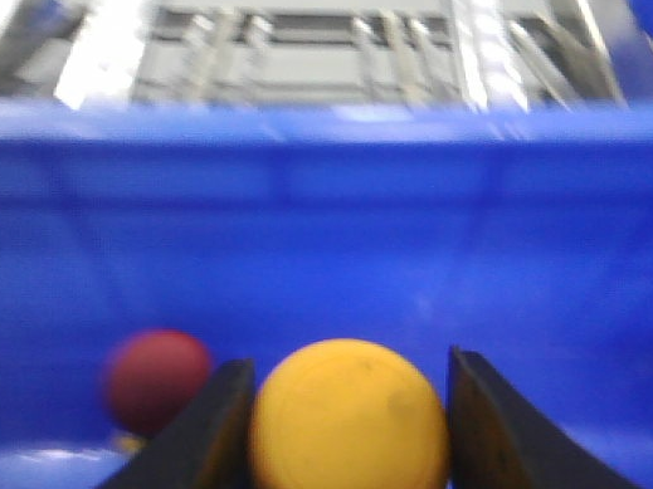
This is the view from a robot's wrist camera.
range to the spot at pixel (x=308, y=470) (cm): 10.5
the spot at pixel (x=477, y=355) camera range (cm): 11.2
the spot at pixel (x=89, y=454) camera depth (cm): 28.1
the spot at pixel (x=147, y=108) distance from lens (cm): 19.0
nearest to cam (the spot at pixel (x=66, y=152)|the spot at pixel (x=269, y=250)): spot at pixel (x=66, y=152)
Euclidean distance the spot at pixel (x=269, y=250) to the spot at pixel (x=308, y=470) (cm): 13.0
